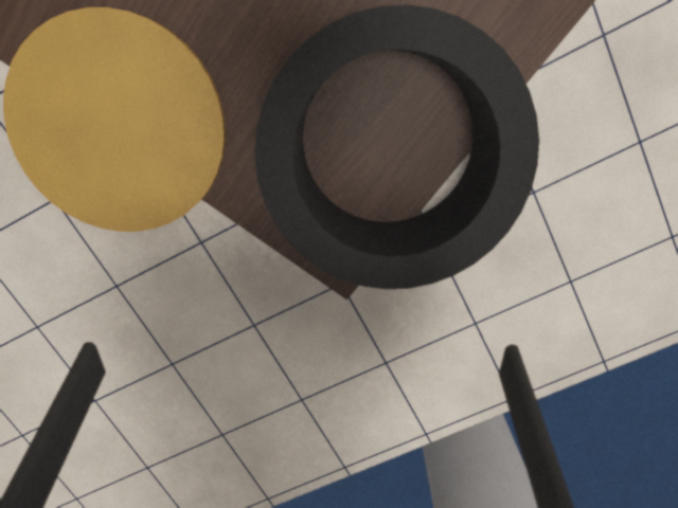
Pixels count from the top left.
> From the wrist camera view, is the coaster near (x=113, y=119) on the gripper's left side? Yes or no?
yes
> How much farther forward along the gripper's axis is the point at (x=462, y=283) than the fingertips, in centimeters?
around 12.0 cm
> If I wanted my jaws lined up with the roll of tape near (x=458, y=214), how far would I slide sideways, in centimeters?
right: 5.7 cm
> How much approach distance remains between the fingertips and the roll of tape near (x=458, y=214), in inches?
around 4.1 in
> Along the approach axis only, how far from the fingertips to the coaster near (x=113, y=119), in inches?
around 5.5 in
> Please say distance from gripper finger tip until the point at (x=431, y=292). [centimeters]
around 15.3 cm
